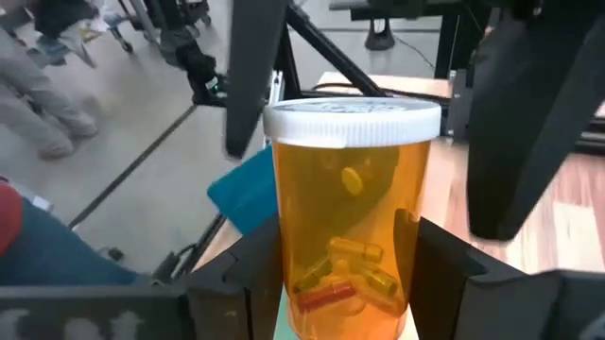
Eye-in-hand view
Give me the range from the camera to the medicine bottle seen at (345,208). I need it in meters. I'd say 0.075m.
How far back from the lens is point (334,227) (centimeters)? Maybe 7.8cm.
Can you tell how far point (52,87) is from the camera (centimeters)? The camera is 211.9cm from point (52,87).
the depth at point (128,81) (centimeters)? About 297.9cm.
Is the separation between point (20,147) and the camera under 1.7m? Nope
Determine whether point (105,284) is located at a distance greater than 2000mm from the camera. Nope
